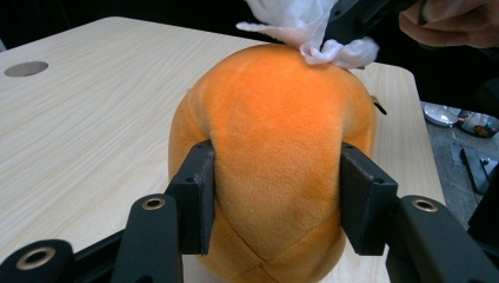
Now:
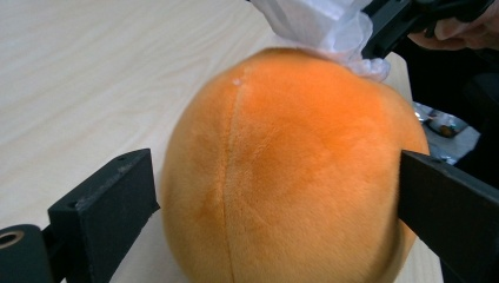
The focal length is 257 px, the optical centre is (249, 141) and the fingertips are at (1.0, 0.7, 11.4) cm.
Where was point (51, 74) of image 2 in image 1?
[87, 135]
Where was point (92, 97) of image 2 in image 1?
[122, 151]
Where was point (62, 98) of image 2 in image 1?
[98, 155]
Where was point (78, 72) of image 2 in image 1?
[109, 130]
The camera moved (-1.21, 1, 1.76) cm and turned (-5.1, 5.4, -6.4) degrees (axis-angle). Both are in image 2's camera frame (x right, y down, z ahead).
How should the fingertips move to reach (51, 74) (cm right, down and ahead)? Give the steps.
Match in image 1: (87, 135)
Lens distortion: small
Without the rotation = (87, 135) rotated by (5.1, -5.4, 6.4) degrees = (52, 90)
Parallax in y = 90 - 74 = 16 px
Pixels from centre = 90 - 141 = -51 px
Depth = (focal length × move down - pixels from centre × move ahead) / parallax = (257 × 1 - (-51) × 1.76) / 16 = (257 - (-89.76)) / 16 = 346.76 / 16 = 21.7 cm
Right of the camera ≈ -17.0 cm
Down from the camera ≈ -5.7 cm
From the fingertips = (right, down, depth) - fingertips = (-17.0, -5.7, 21.7) - (1.0, 0.7, 11.4) = (-18.0, -6.4, 10.3) cm
Is that point where the fingertips would close? no
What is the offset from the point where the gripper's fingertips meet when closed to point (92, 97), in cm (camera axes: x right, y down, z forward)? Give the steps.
Match in image 1: (122, 151)
Lens distortion: small
Without the rotation = (122, 151) rotated by (5.1, -5.4, 6.4) degrees = (91, 112)
Parallax in y = 112 - 97 = 15 px
Pixels from centre = 112 - 141 = -29 px
Depth = (focal length × move down - pixels from centre × move ahead) / parallax = (257 × 1 - (-29) × 1.76) / 15 = (257 - (-51.04)) / 15 = 308.04 / 15 = 20.5 cm
Right of the camera ≈ -12.7 cm
Down from the camera ≈ -3.6 cm
From the fingertips = (right, down, depth) - fingertips = (-12.7, -3.6, 20.5) - (1.0, 0.7, 11.4) = (-13.7, -4.3, 9.1) cm
Is that point where the fingertips would close? no
